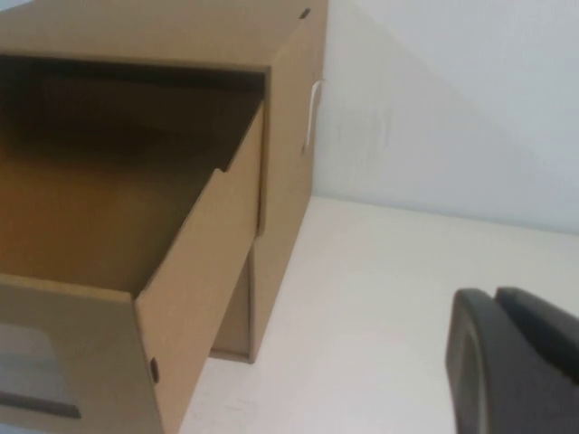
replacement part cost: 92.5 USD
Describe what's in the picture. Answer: A brown cardboard-like box with an open, dark interior stands on the left of a white surface, with a pale wall behind and part of a dark gripper at the lower right.
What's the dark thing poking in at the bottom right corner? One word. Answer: Gripper
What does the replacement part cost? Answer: The replacement part costs 92.5 USD.
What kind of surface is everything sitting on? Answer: A plain white surface
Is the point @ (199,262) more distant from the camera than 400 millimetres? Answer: no
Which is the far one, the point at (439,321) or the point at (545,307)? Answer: the point at (439,321)
